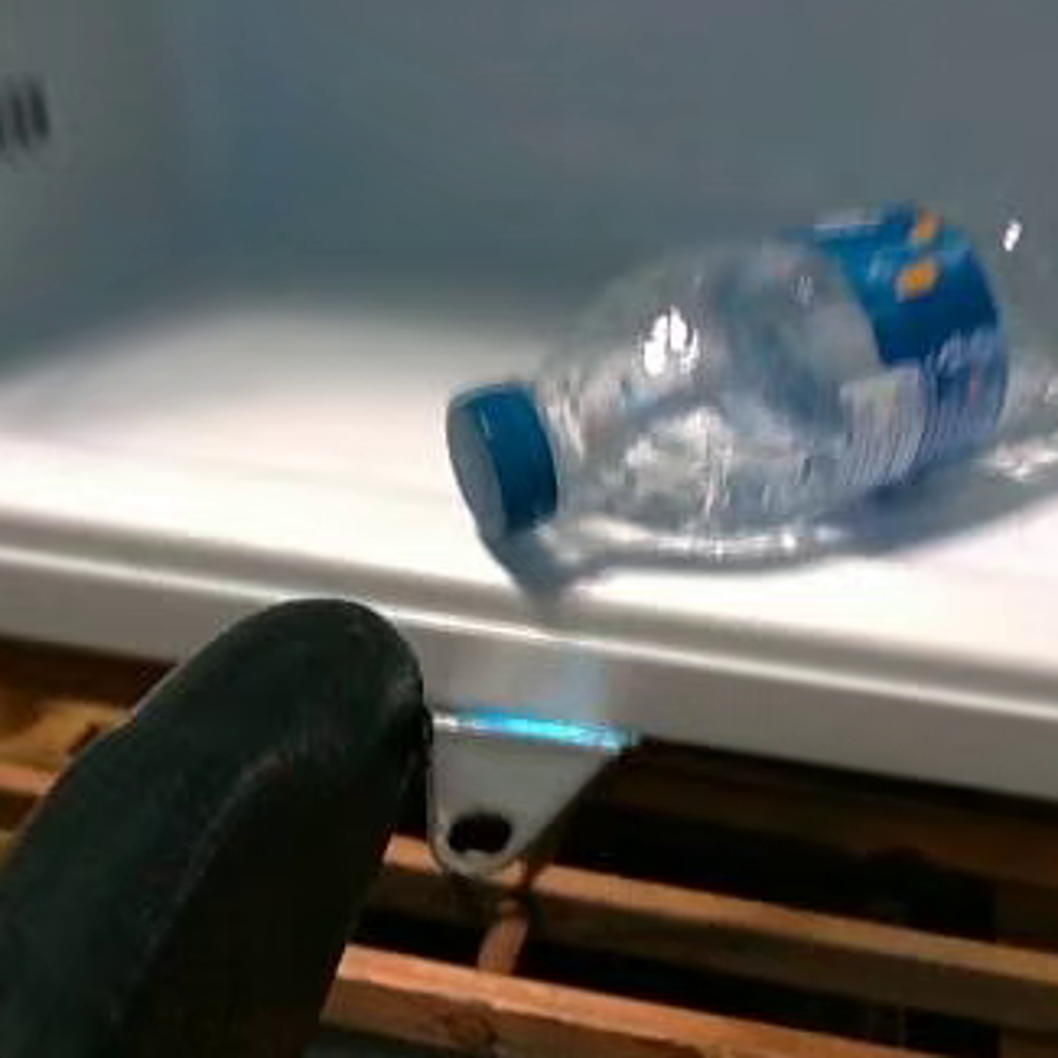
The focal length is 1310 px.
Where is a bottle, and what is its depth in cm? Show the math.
Pixel: (756, 395)
Endpoints: (801, 234), (872, 494)
Apparent size = √((872 − 801)² + (494 − 234)²) = 270 px
Real size ≈ 5.5 cm
Depth = focal length × real size ÷ apparent size = 1310 × 5.5 ÷ 270 = 26.7 cm
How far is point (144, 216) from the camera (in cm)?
37.8
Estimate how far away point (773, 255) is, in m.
0.27
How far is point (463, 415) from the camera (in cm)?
25.0
